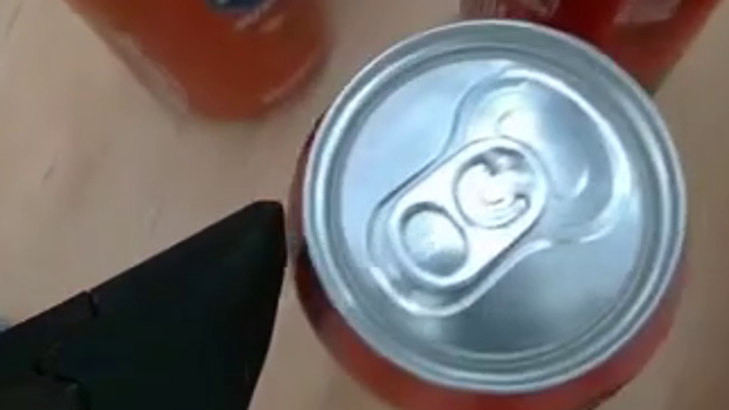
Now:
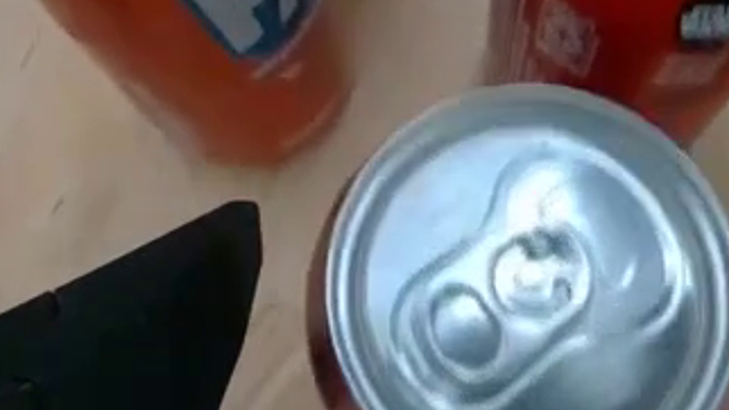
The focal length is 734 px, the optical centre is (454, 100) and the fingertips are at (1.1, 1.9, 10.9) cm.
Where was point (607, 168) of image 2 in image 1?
[562, 91]
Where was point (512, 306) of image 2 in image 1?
[477, 219]
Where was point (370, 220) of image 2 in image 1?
[342, 146]
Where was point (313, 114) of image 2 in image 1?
[294, 69]
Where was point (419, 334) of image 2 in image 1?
[393, 248]
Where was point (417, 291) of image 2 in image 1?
[389, 210]
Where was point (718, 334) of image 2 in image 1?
[663, 236]
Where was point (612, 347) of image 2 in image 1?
[567, 249]
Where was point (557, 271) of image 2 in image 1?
[515, 185]
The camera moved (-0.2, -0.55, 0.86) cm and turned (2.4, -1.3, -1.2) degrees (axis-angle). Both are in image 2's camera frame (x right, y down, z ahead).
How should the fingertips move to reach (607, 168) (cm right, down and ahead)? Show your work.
In image 1: (562, 91)
Lens distortion: small
With the camera's turn undone = (562, 91) rotated by (-2.4, 1.3, 1.2) degrees = (579, 124)
Parallax in y = 124 − 168 = -44 px
Pixels from centre = 124 − 100 = 24 px
Depth = (focal length × move down − pixels from centre × move ahead) / parallax = (734 × (-0.55) − 24 × 0.86) / (-44) = (-403.7 − 20.64) / (-44) = -424.34 / (-44) = 9.6 cm
Right of the camera = (x − centre x) × depth / focal length = (607 − 454) × 9.6 / 734 = 2.0 cm
Down from the camera = (y − centre y) × depth / focal length = (168 − 100) × 9.6 / 734 = 0.9 cm
Offset = (right, down, depth) − fingertips = (2.0, 0.9, 9.6) − (1.1, 1.9, 10.9) = (0.9, -1.0, -1.3) cm
If I closed now, would that point be between the fingertips? maybe
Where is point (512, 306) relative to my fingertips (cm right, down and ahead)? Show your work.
In image 1: (477, 219)
Lens distortion: small
With the camera's turn undone = (477, 219) rotated by (-2.4, 1.3, 1.2) degrees = (491, 252)
Parallax in y = 252 − 306 = -54 px
Pixels from centre = 252 − 100 = 152 px
Depth = (focal length × move down − pixels from centre × move ahead) / parallax = (734 × (-0.55) − 152 × 0.86) / (-54) = (-403.7 − 130.72) / (-54) = -534.42 / (-54) = 9.9 cm
Right of the camera = (x − centre x) × depth / focal length = (512 − 454) × 9.9 / 734 = 0.8 cm
Down from the camera = (y − centre y) × depth / focal length = (306 − 100) × 9.9 / 734 = 2.8 cm
Offset = (right, down, depth) − fingertips = (0.8, 2.8, 9.9) − (1.1, 1.9, 10.9) = (-0.3, 0.9, -1.0) cm
If I closed now, would that point be between the fingertips? yes
